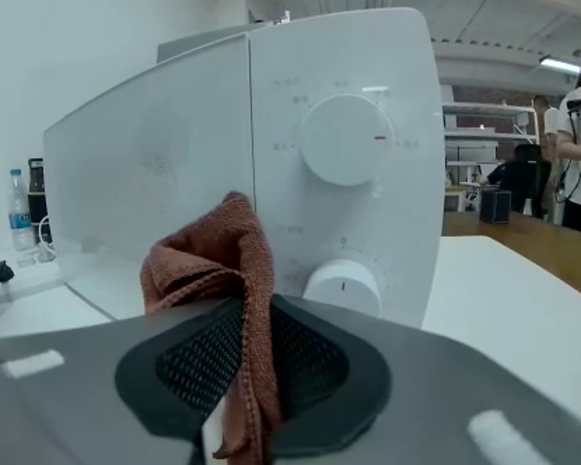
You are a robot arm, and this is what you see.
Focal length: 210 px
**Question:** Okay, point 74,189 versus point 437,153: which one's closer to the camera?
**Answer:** point 437,153

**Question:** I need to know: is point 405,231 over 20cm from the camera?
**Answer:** No

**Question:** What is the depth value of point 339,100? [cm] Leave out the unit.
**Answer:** 8.8

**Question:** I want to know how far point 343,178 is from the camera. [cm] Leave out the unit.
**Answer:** 9.9

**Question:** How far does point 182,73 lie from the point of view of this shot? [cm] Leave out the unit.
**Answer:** 10.2

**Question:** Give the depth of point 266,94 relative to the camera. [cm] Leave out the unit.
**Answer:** 9.7

